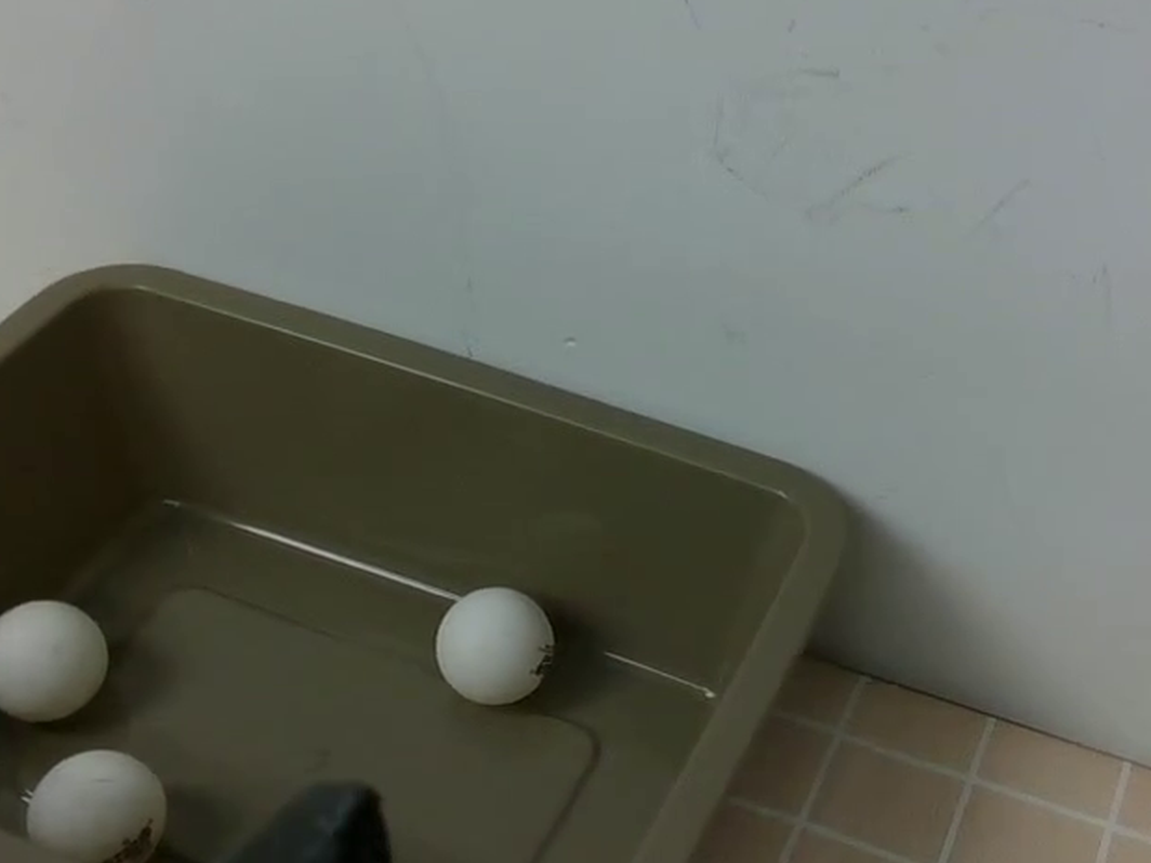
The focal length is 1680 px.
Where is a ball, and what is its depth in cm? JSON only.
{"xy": [495, 642], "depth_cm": 56.6}
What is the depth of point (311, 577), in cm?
62.7
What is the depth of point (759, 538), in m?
0.555
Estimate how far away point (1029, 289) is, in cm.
48.2
